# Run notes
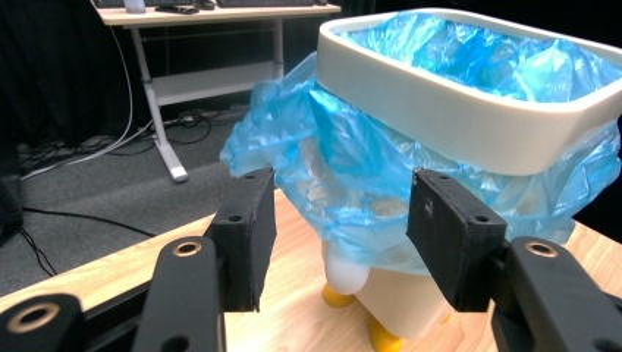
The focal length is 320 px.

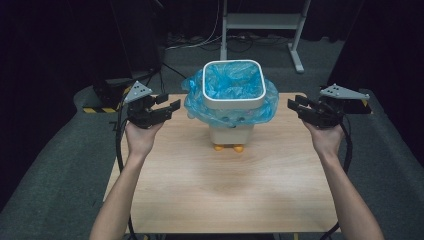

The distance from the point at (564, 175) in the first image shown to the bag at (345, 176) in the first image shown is 11.7cm.
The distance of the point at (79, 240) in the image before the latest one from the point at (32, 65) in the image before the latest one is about 90.9cm.
